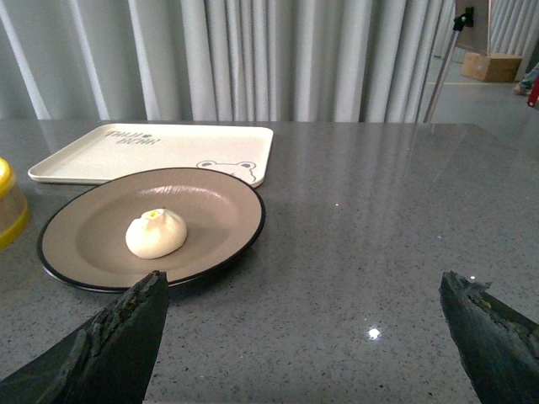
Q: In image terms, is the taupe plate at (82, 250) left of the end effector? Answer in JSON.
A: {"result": true}
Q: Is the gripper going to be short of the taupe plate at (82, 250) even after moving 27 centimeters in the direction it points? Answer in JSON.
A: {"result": false}
